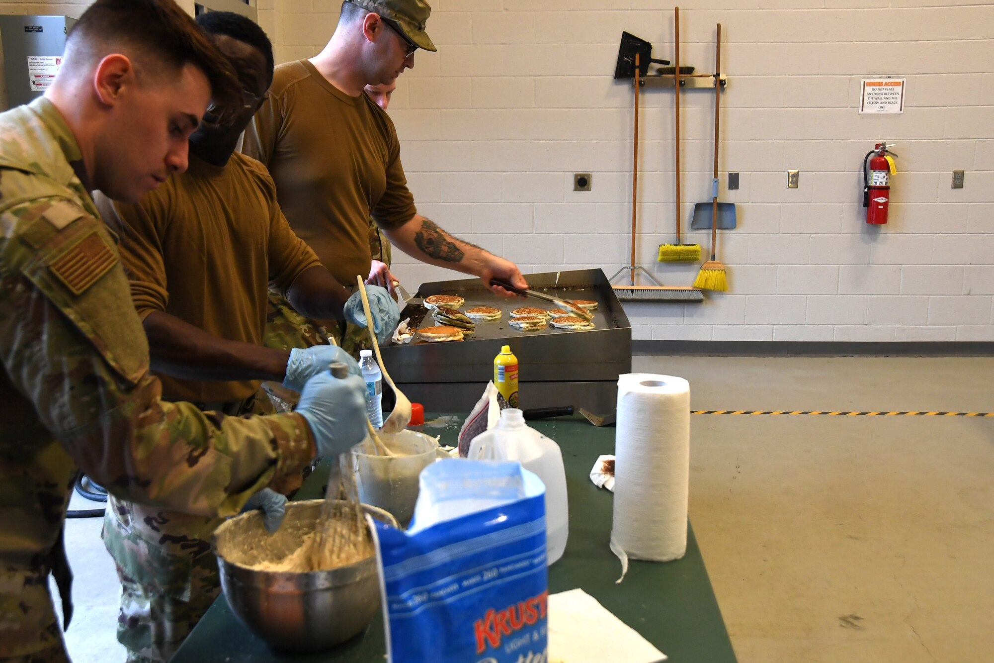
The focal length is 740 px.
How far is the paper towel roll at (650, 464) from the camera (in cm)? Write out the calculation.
Edge pixels: (628, 373), (623, 578)
Physical size ≈ 32.5 cm
Size in the image = √((628 - 623)² + (578 - 373)²) = 205 px
Distance from the camera = focal length × physical size / size in the image = 740 × 32.5 / 205 = 117.3 cm
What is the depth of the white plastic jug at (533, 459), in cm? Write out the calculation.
Edge pixels: (473, 438), (562, 555)
Physical size ≈ 22.3 cm
Size in the image = √((562 - 473)² + (555 - 438)²) = 147 px
Distance from the camera = focal length × physical size / size in the image = 740 × 22.3 / 147 = 112.3 cm
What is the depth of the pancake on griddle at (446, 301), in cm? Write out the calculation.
Edge pixels: (423, 301), (464, 302)
Physical size ≈ 18.4 cm
Size in the image = √((464 - 423)² + (302 - 301)²) = 41 px
Distance from the camera = focal length × physical size / size in the image = 740 × 18.4 / 41 = 332.1 cm
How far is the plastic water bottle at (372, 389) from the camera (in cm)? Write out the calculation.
Edge pixels: (366, 349), (380, 427)
Physical size ≈ 18.9 cm
Size in the image = √((380 - 366)² + (427 - 349)²) = 79 px
Distance from the camera = focal length × physical size / size in the image = 740 × 18.9 / 79 = 177.0 cm
